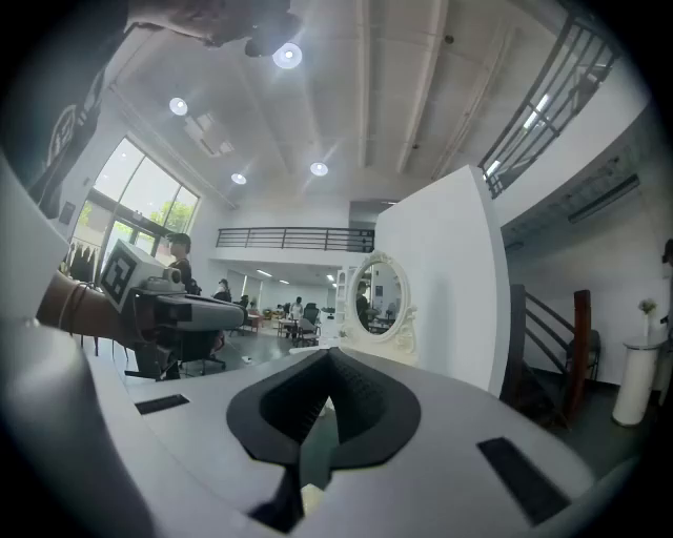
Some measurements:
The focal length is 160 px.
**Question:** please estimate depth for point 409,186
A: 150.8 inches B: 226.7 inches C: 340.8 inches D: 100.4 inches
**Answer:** A: 150.8 inches

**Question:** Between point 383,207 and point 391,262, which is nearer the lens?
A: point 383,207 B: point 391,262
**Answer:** B: point 391,262

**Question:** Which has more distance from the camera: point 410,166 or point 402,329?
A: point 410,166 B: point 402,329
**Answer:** A: point 410,166

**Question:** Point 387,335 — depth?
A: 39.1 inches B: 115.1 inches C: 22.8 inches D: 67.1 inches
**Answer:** A: 39.1 inches

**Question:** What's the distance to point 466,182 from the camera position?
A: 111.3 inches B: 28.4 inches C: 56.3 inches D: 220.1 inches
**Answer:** B: 28.4 inches

